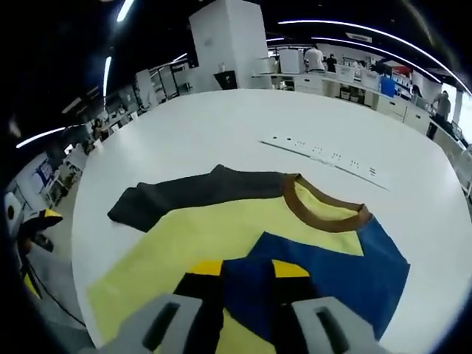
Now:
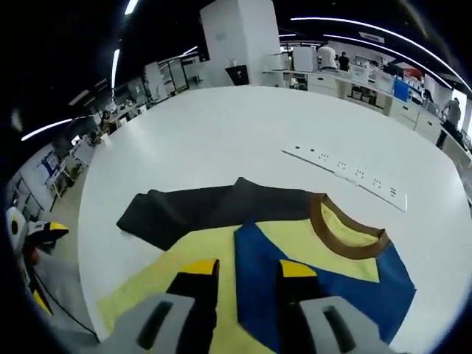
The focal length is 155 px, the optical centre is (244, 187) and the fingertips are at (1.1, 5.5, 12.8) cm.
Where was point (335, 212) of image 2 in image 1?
[309, 190]
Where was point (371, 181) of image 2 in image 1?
[348, 162]
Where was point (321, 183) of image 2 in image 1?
[296, 166]
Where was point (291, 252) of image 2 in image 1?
[266, 227]
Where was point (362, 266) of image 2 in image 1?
[342, 239]
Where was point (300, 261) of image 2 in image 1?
[275, 235]
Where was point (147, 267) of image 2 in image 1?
[132, 250]
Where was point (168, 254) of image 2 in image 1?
[150, 235]
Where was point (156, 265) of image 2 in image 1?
[140, 246]
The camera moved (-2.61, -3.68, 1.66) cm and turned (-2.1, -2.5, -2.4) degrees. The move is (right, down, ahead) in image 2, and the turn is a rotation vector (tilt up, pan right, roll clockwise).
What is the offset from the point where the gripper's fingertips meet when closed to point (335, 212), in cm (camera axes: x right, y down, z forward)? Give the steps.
In image 1: (309, 190)
Lens distortion: too large to triangulate
Depth ≈ 19.7 cm
Right of the camera ≈ 13.3 cm
Down from the camera ≈ 3.7 cm
Offset = (right, down, depth) − fingertips = (13.3, 3.7, 19.7) − (1.1, 5.5, 12.8) = (12.2, -1.8, 6.9) cm
Between the fingers? no
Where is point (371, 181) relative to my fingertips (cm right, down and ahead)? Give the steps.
In image 1: (348, 162)
Lens distortion: too large to triangulate
Depth ≈ 22.8 cm
Right of the camera ≈ 24.9 cm
Down from the camera ≈ -1.3 cm
Offset = (right, down, depth) − fingertips = (24.9, -1.3, 22.8) − (1.1, 5.5, 12.8) = (23.8, -6.8, 10.0) cm
Between the fingers? no
